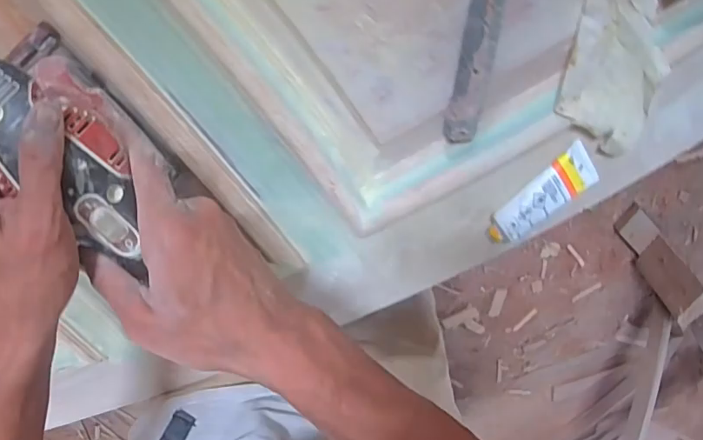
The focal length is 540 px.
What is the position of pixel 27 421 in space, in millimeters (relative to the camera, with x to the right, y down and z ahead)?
(-201, 133, 279)

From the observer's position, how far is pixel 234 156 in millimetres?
423

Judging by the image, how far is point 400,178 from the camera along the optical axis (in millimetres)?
452

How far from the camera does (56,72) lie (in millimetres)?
326

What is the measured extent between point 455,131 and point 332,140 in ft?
0.326

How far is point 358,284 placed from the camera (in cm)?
50.9

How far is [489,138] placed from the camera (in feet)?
1.407

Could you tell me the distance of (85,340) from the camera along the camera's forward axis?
53.7 cm

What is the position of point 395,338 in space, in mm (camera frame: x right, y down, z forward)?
(59, 146, 663)

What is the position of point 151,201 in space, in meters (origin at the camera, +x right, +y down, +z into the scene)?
(-0.114, -0.011, 0.292)

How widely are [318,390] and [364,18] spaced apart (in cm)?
25.7

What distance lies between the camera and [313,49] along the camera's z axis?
387 mm

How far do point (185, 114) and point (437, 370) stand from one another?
431 mm

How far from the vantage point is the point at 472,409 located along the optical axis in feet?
6.269

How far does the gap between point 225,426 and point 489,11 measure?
1.567ft

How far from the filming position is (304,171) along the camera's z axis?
0.439m
